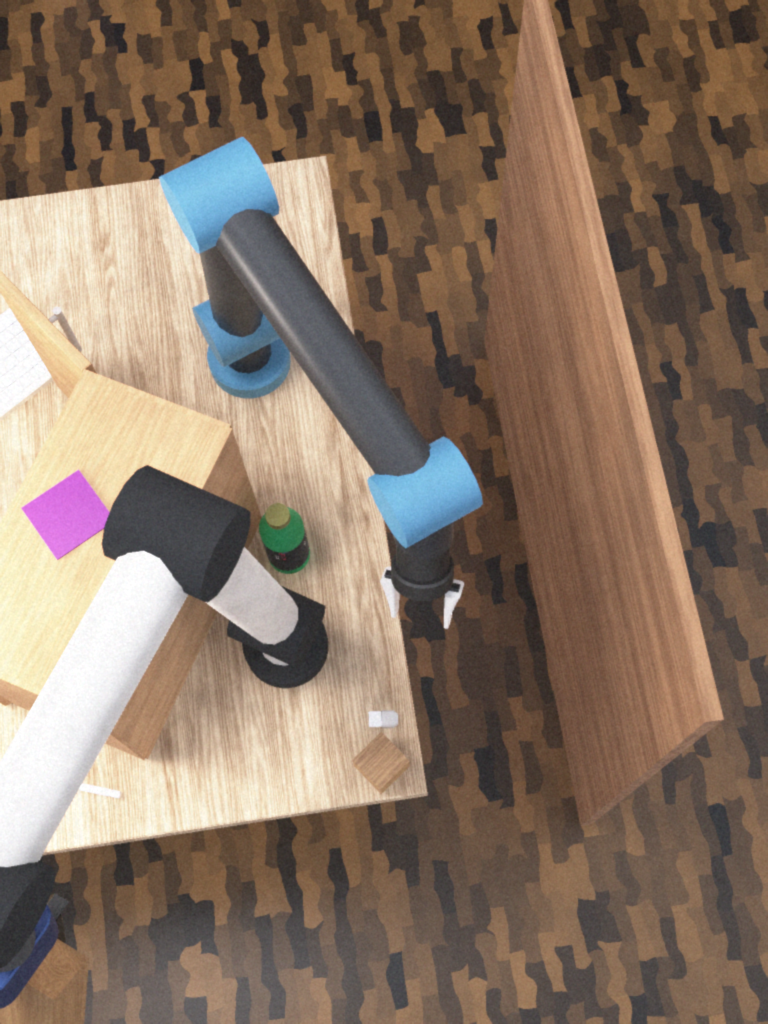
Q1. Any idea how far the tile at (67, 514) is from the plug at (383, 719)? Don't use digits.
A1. Forty-eight centimetres.

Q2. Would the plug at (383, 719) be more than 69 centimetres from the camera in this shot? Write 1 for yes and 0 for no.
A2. 1

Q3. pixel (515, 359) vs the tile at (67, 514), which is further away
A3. Pixel (515, 359).

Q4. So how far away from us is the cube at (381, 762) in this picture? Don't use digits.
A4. One hundred fifty-three centimetres.

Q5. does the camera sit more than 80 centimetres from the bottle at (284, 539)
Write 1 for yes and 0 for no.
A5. 1

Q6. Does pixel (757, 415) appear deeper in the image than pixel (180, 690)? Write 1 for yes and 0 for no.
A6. 1

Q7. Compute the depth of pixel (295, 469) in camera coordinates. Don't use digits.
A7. One hundred seventy-two centimetres.

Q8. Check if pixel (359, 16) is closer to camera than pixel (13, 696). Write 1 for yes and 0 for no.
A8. 0

